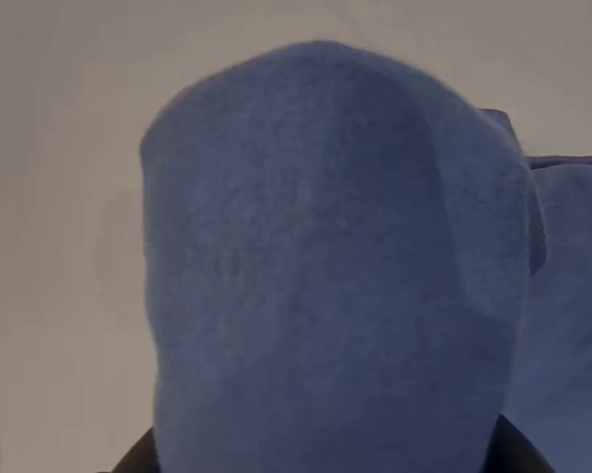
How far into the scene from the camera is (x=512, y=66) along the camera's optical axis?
172mm

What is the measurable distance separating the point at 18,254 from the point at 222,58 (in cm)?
15.3

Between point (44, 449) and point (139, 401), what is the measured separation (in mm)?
77

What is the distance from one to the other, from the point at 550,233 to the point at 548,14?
0.407 ft

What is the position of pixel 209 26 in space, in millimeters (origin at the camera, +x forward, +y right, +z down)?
(192, -47, -109)

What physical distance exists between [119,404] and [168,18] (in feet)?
0.660

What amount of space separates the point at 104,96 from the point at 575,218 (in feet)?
0.808

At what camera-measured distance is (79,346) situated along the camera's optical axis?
0.604 feet

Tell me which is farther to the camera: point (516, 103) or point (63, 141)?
point (63, 141)

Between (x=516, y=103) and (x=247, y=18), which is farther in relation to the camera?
(x=247, y=18)

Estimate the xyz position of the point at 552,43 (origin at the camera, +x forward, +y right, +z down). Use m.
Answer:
(0.170, 0.135, -0.101)

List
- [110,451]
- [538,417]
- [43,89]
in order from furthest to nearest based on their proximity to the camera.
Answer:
1. [43,89]
2. [110,451]
3. [538,417]

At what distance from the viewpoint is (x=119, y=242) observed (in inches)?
7.33

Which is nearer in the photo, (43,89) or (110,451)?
(110,451)

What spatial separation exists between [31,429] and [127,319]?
0.099 meters

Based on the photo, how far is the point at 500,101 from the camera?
17.1 centimetres

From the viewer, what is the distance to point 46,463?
181mm

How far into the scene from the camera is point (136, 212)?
186 mm

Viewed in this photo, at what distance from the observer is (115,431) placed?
0.178 m

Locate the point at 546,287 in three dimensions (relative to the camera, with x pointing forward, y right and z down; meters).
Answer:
(0.161, 0.113, 0.025)

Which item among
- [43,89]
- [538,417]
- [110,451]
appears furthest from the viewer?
[43,89]

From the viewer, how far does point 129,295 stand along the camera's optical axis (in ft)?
0.601

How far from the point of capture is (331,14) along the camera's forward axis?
18.5cm
